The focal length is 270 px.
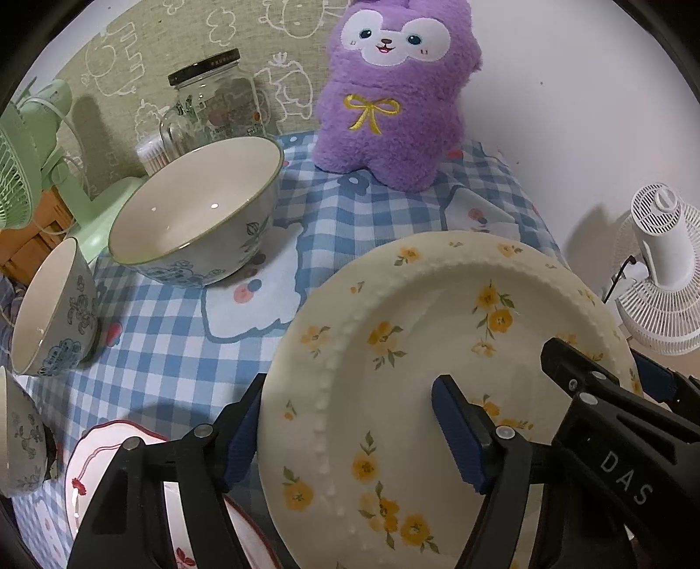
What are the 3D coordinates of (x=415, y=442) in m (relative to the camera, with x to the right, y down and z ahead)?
(0.029, 0.064, 0.112)

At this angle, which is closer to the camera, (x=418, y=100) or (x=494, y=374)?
(x=494, y=374)

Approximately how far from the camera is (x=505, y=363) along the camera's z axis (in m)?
0.129

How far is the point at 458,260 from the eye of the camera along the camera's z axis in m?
0.128

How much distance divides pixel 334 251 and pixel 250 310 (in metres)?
0.068

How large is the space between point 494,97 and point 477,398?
33.1cm

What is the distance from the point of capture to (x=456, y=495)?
0.334ft

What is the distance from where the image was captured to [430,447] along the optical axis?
0.371 feet

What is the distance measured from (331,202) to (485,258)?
0.423 ft

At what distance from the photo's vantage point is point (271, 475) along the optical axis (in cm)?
7.6

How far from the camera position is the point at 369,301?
0.115 m

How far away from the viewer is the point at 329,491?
0.075m

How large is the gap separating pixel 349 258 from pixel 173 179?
0.151 meters

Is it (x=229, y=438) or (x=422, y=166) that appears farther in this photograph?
(x=422, y=166)

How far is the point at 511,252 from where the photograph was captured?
13.4 cm

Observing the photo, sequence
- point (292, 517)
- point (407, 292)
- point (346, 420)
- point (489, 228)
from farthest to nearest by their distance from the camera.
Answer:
point (489, 228) → point (407, 292) → point (346, 420) → point (292, 517)

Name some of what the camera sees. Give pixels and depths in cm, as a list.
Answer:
- cream flowery china plate (438, 314): 13.1 cm

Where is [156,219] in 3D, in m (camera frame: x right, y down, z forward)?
(-0.143, -0.063, 0.151)
